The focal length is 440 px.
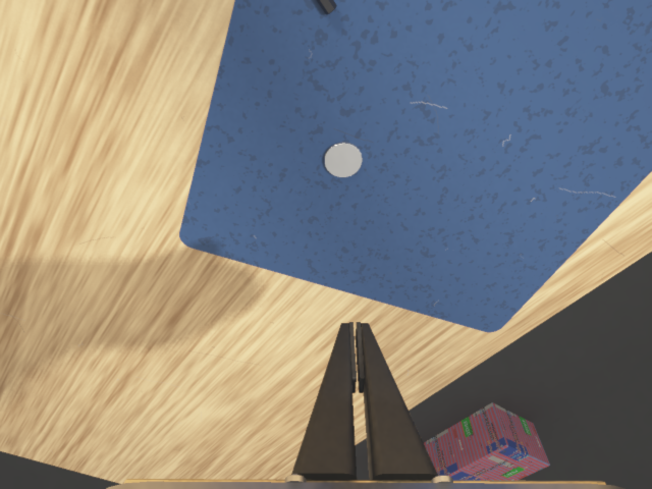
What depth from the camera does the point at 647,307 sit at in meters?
1.585

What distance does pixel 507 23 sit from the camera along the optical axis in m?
0.189

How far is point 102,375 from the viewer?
0.340m

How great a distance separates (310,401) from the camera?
1.194 feet

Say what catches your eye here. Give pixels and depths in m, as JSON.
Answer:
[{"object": "coin", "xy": [342, 159], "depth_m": 0.225}]

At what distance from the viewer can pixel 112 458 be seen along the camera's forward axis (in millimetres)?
420

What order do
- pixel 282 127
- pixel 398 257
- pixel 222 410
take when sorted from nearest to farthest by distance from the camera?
pixel 282 127
pixel 398 257
pixel 222 410

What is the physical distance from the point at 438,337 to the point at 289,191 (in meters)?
0.159

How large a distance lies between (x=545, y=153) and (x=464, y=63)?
68mm

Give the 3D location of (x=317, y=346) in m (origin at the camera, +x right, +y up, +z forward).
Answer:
(-0.006, -0.075, 0.321)

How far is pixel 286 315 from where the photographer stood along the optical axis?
0.300m

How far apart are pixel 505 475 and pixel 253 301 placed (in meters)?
2.110

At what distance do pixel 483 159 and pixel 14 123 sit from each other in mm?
236

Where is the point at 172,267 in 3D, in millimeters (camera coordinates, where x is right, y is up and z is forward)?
(-95, -14, 272)

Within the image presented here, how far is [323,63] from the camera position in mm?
198

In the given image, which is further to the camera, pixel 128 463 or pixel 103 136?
pixel 128 463

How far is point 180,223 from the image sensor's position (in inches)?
9.93

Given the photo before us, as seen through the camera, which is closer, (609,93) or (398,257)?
(609,93)
